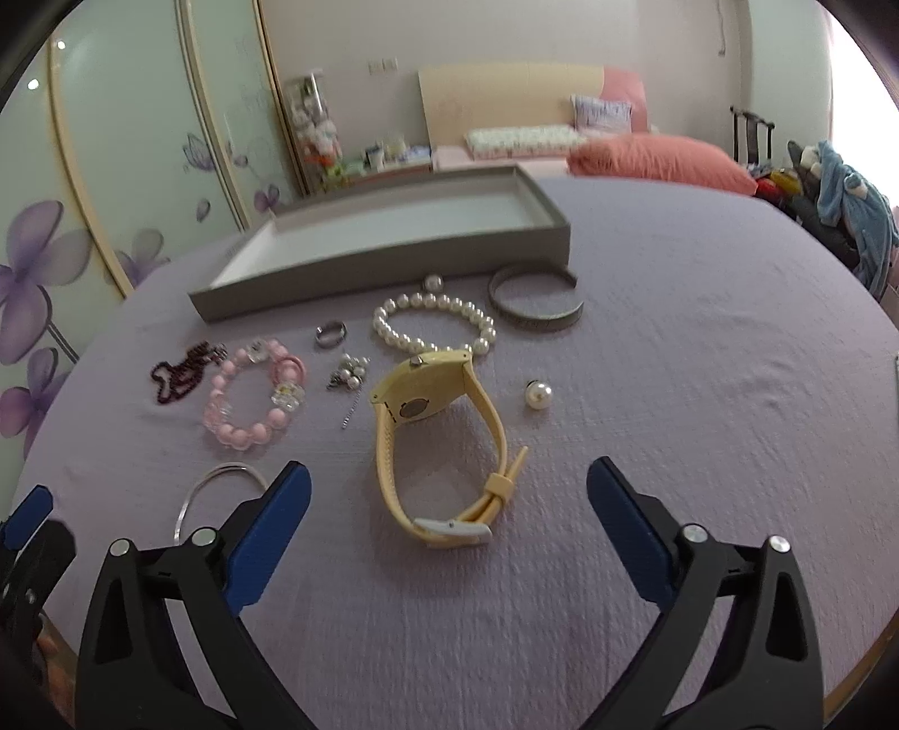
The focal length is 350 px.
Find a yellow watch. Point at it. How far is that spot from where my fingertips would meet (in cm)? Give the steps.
Where the fingertips would meet: pixel (451, 460), depth ≈ 12.9 cm
Yellow watch: pixel (428, 381), depth ≈ 14.6 cm
Forward = object depth − fingertip depth = 14.6 − 12.9 = 1.7 cm
Right of the fingertips ≈ -1.0 cm
Down from the fingertips ≈ -2.9 cm
Distance = √(forward² + right² + down²) = √(1.7² + (-1.0)² + (-2.9)²) = 3.5 cm
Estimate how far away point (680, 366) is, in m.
0.17
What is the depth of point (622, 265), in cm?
24.0
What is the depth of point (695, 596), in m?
0.04
